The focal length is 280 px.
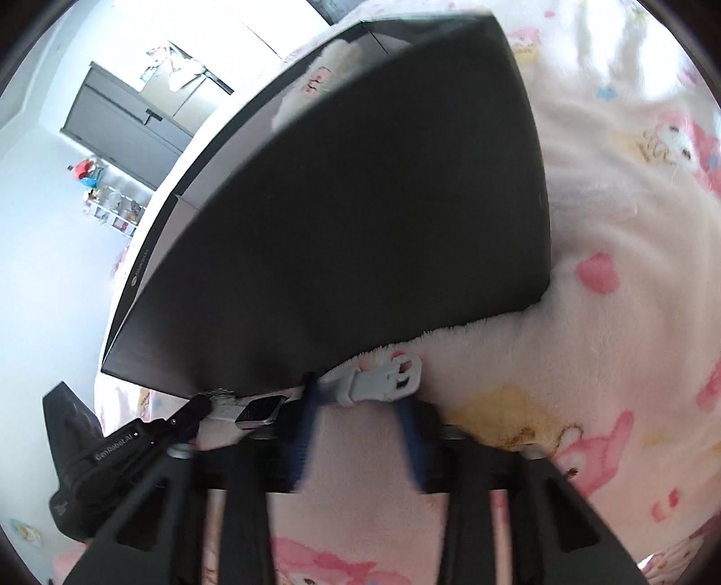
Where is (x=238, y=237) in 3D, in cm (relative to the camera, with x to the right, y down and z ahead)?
(-3.1, -1.8, 6.6)

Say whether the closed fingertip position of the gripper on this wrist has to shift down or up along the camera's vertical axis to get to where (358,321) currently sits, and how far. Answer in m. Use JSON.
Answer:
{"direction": "up", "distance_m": 0.031}

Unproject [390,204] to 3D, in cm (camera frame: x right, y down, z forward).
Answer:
(0.8, -2.5, 6.3)

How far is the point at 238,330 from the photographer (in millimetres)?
108

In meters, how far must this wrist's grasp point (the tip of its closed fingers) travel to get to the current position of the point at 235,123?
0.273

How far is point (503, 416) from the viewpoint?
0.287 ft

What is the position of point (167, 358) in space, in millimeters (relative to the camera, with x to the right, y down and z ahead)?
(-111, 30, 133)

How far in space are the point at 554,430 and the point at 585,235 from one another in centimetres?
7.5

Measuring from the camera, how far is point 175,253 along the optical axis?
0.220 feet

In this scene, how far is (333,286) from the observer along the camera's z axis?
88mm

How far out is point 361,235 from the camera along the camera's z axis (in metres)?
0.071

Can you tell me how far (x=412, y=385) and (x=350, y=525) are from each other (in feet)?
0.266

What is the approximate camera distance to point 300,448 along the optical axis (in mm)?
81

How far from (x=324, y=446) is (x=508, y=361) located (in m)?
0.093

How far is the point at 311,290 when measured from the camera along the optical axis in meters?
0.089

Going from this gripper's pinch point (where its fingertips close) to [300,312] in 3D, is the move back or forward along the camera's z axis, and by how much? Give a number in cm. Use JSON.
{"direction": "back", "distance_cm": 3.0}

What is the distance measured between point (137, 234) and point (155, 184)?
1984 millimetres

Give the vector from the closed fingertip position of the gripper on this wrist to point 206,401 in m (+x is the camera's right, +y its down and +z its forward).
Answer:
(-0.124, 0.040, 0.065)

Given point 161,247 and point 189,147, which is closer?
point 161,247

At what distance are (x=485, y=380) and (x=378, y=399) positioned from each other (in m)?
0.044

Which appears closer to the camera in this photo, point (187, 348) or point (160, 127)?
point (187, 348)

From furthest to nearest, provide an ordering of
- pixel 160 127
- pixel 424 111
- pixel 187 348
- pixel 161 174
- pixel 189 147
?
pixel 161 174, pixel 160 127, pixel 189 147, pixel 187 348, pixel 424 111

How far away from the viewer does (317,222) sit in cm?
6.6

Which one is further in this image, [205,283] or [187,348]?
[187,348]

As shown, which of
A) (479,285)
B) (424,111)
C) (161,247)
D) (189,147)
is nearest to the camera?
(424,111)

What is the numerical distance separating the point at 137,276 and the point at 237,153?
0.548 feet

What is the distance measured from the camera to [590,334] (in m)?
0.069
